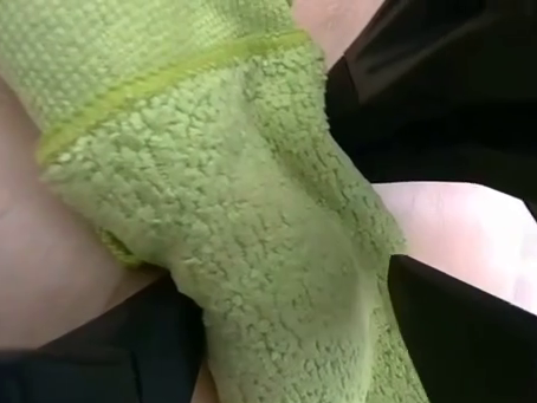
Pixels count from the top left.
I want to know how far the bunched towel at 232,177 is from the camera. 3.2 in
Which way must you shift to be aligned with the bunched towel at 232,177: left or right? left
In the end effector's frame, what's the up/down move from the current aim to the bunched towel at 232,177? up 1.3 in
